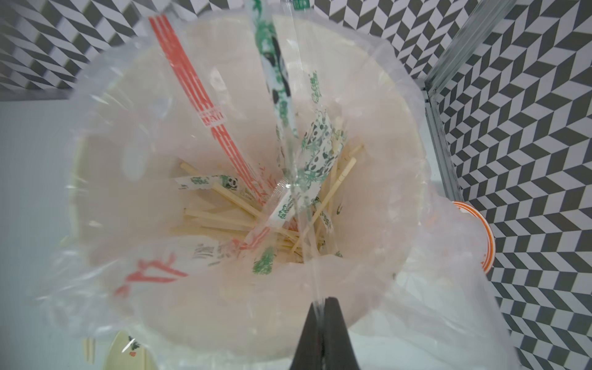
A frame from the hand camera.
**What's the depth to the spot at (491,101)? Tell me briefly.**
Roughly 0.391 m from the viewpoint.

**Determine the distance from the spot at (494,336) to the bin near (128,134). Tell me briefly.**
Somewhere around 0.566 m.

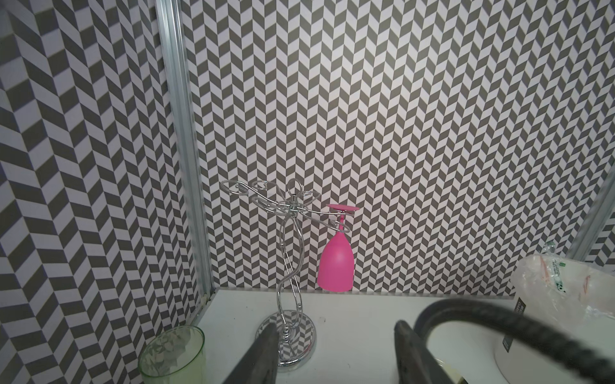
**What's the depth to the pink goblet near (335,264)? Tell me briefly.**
Roughly 0.459 m from the viewpoint.

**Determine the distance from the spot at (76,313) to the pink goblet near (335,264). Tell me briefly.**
Somewhere around 0.405 m.

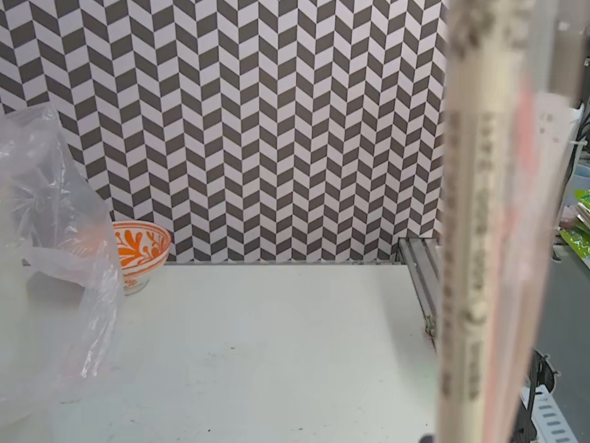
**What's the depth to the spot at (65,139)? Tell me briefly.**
Roughly 0.386 m from the viewpoint.

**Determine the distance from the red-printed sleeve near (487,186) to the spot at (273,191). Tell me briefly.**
Somewhere around 0.680 m.

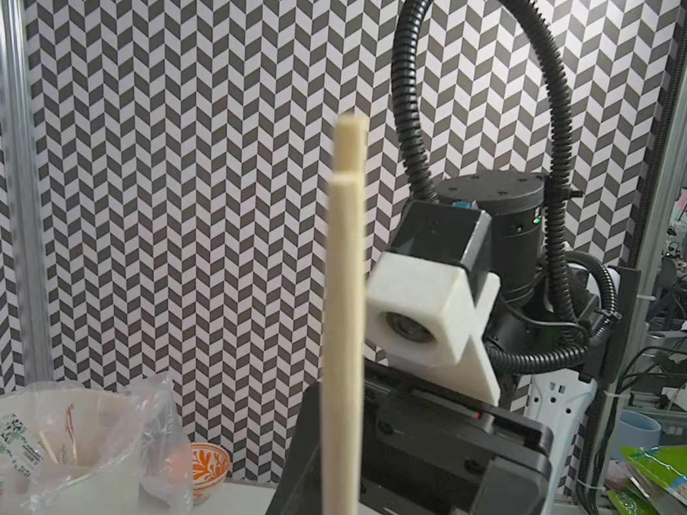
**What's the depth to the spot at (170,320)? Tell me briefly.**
Roughly 0.737 m from the viewpoint.

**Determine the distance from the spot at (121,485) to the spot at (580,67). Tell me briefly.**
Somewhere around 0.754 m.

